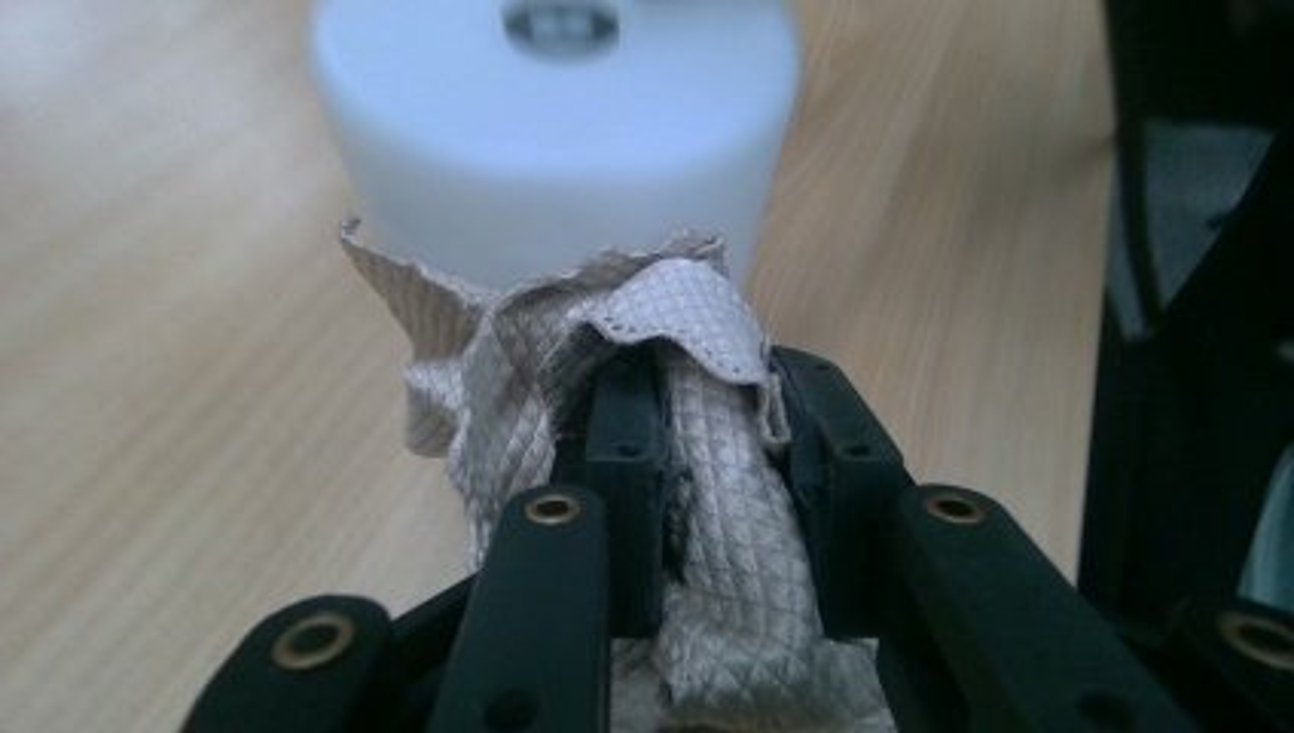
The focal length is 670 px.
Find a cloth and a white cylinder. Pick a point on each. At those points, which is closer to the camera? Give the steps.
Cloth: at (740, 667), depth ≈ 6.1 cm
White cylinder: at (560, 129), depth ≈ 9.8 cm
Comparison: 6.1 < 9.8
Answer: cloth
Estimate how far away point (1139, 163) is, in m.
0.300
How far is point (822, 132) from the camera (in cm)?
29.3
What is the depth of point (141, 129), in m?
0.257
